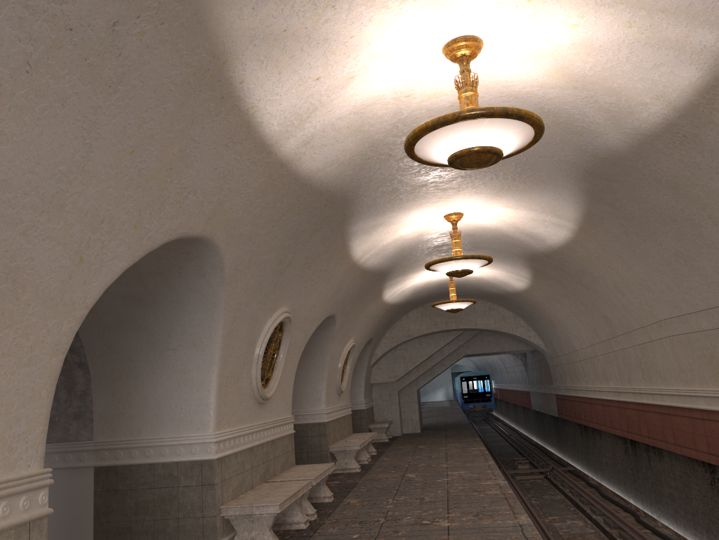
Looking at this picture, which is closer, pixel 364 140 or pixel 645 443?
pixel 364 140

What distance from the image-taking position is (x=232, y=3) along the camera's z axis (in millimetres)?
3369

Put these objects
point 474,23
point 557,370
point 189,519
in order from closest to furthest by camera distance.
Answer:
1. point 474,23
2. point 189,519
3. point 557,370

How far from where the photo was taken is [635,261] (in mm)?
8219

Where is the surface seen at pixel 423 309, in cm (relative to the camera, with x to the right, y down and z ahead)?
(193, 119, 1874)

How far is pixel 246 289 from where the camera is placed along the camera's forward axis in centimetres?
645

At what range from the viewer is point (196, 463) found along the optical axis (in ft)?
20.4

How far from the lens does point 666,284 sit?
7.86 m

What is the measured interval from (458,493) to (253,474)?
310cm

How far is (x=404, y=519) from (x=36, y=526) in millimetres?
4763

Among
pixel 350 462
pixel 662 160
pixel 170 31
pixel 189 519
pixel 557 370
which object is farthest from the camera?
pixel 557 370

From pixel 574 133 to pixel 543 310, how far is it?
9533 mm

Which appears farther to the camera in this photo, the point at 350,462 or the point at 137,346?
the point at 350,462

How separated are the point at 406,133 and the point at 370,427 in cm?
1346

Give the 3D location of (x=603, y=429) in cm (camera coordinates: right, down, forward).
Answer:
(520, 340, 1327)

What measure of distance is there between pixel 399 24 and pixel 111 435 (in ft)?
16.0

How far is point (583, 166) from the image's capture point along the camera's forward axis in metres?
6.69

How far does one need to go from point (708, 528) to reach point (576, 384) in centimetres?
714

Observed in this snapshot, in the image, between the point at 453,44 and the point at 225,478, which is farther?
the point at 225,478

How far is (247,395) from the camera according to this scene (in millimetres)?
7339

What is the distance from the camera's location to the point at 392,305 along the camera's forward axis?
15.6 m

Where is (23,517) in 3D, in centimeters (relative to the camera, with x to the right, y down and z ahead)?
(-182, 134, 337)

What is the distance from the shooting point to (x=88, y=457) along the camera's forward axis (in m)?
6.38
